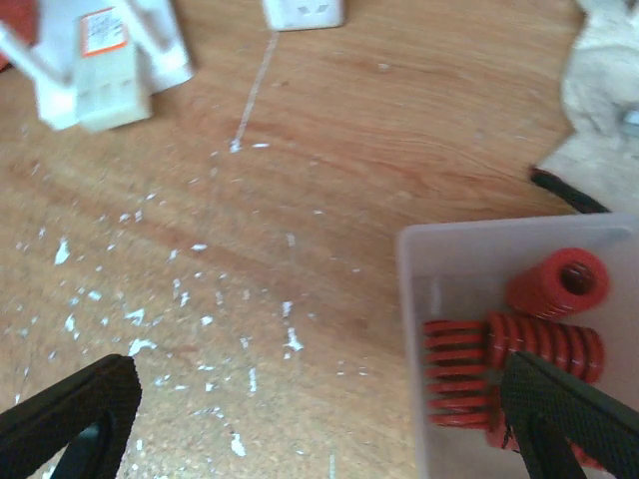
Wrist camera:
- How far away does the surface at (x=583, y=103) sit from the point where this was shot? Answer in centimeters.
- 25.3 cm
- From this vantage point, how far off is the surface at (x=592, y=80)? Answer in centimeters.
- 25.9 cm
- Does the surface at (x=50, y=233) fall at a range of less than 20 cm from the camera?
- no
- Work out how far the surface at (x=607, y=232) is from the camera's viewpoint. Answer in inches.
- 6.9 in
